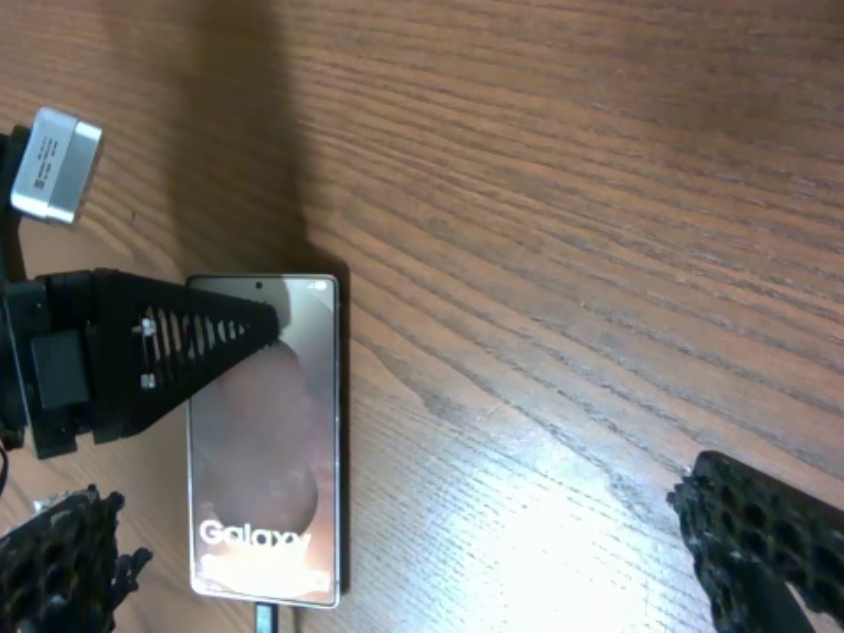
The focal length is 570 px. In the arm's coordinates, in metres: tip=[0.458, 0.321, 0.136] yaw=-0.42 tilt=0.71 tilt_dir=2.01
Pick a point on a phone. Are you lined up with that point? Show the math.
Phone: at (264, 414)
Going straight down, the gripper lands at: (584, 410)
Offset right in the image: about -0.149 m
Offset up in the image: about -0.014 m
Image right, in the arm's axes = (cos(yaw), sin(yaw)) = (cos(-0.42), sin(-0.42)) = (0.913, -0.408)
Image up, in the arm's axes = (-sin(yaw), cos(yaw)) = (0.408, 0.913)
Move = offset right * image right + offset up * image up = -0.149 * (0.913, -0.408) + (-0.014) * (0.408, 0.913) = (-0.142, 0.048) m
New position = tip + move = (0.458, 0.321) + (-0.142, 0.048) = (0.316, 0.369) m
Length of the move = sqrt((-0.142)^2 + 0.048^2) = 0.150 m
Lined up (within 0.02 m)? 0.150 >= 0.02, so no
